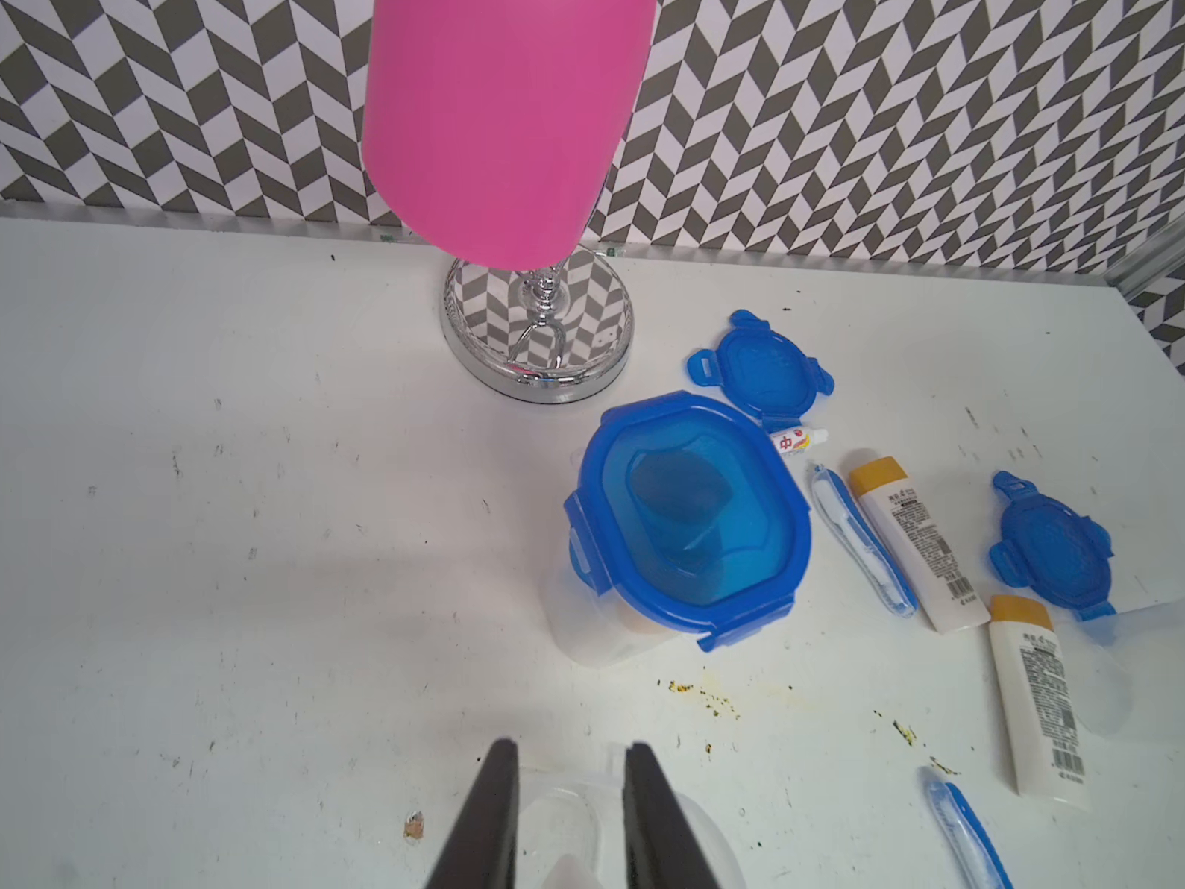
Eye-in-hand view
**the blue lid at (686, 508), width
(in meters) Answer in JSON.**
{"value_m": 0.084}

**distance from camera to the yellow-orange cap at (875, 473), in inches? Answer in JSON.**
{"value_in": 14.5}

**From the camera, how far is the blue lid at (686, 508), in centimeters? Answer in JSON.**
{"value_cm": 18.3}

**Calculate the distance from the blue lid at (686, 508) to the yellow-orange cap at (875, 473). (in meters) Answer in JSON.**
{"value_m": 0.264}

